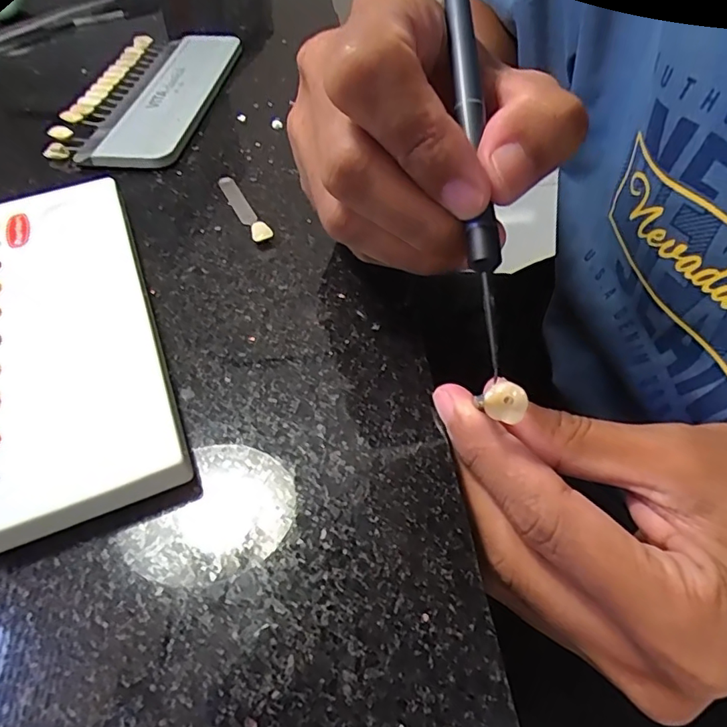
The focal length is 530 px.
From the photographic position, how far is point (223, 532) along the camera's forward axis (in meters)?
0.139

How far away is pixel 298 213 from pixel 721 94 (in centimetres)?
17.3

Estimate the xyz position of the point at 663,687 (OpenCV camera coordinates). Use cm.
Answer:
(7.5, 8.1, 13.1)

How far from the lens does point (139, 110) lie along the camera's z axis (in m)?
0.281

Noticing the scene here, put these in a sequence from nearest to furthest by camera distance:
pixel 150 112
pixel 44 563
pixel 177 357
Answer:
1. pixel 44 563
2. pixel 177 357
3. pixel 150 112

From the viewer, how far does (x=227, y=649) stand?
12.1 centimetres

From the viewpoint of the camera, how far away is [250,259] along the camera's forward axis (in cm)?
20.9

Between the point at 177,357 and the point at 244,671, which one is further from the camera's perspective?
the point at 177,357

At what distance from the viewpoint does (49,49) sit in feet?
1.213

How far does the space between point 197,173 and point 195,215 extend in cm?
3.5

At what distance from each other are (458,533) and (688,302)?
0.186 m

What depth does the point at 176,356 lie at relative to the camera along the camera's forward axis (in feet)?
0.582

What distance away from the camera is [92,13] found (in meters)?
0.388

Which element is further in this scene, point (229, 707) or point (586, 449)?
point (586, 449)

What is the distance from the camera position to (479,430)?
144mm

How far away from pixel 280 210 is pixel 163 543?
14.6 cm

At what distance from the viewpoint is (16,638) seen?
0.408 feet

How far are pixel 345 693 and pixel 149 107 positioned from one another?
0.954 ft

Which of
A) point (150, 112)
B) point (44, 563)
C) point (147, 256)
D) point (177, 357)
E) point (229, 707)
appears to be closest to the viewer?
point (229, 707)

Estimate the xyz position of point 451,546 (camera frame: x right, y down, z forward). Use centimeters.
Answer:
(2.2, 4.7, 13.5)

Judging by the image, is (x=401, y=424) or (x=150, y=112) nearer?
(x=401, y=424)

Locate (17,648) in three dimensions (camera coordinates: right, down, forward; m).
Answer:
(-0.080, 0.066, 0.123)

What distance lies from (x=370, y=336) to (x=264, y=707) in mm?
110
